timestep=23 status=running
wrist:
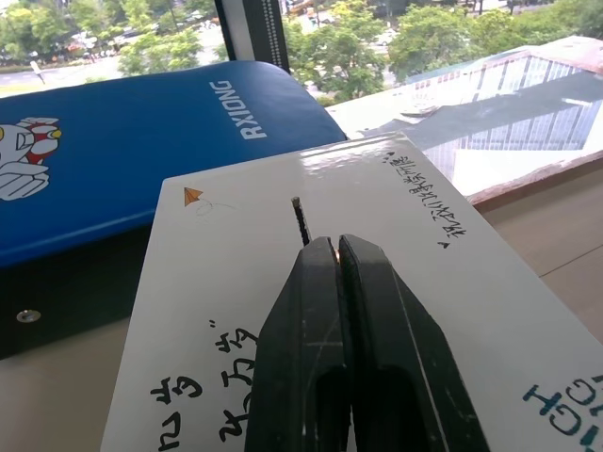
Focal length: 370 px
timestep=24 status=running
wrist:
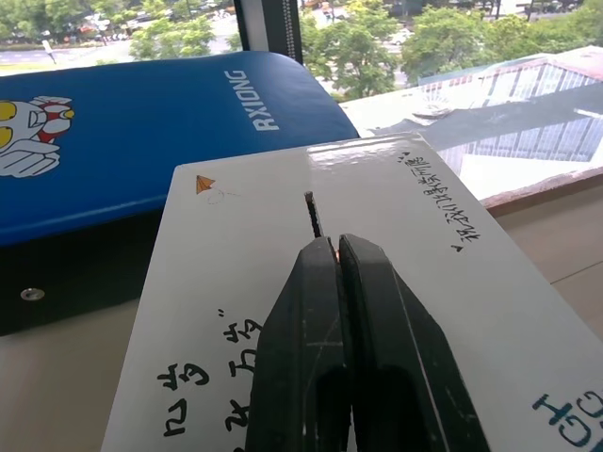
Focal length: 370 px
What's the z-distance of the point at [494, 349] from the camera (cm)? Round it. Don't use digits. ten centimetres
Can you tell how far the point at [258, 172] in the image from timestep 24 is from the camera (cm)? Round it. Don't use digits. sixteen centimetres
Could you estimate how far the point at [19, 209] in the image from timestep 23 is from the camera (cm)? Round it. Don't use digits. nineteen centimetres
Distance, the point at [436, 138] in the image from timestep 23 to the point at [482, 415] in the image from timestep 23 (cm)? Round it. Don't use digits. thirty-nine centimetres
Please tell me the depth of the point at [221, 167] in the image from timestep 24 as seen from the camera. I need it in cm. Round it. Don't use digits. sixteen centimetres
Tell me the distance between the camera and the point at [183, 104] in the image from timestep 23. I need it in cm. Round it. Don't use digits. twenty-eight centimetres
